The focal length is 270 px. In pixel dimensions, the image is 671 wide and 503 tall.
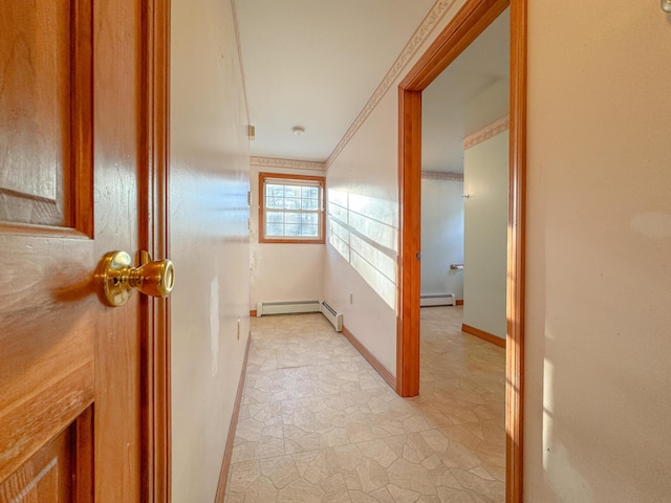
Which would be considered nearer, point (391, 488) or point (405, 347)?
point (391, 488)

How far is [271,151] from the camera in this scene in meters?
3.74

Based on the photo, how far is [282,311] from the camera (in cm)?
397

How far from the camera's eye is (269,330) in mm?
3275

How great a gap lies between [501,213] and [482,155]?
0.72 meters

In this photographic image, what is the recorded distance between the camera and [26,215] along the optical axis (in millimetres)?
257

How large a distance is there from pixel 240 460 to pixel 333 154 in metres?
3.36

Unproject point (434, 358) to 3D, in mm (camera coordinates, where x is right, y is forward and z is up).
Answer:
(933, 2537, -1012)

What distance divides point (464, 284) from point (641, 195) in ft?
9.21

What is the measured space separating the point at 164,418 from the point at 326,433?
4.14ft

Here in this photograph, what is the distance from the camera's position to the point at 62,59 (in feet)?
0.98

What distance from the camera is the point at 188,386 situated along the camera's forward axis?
69cm

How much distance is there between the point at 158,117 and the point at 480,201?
131 inches

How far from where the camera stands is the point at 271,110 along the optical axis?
268cm

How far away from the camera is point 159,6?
0.50 metres

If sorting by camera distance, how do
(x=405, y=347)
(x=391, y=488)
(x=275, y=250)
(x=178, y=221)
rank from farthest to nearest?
(x=275, y=250) > (x=405, y=347) > (x=391, y=488) > (x=178, y=221)

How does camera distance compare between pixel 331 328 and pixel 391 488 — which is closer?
pixel 391 488

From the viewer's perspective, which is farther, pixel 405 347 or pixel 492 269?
pixel 492 269

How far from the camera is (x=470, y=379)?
2.14 m

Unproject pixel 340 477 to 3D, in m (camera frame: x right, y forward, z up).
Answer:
(0.02, 1.23, -1.03)

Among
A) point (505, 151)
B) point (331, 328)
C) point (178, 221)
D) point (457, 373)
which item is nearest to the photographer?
point (178, 221)

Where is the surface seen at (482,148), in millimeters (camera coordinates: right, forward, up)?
(1675, 3064, 1174)

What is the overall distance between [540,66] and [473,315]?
282cm
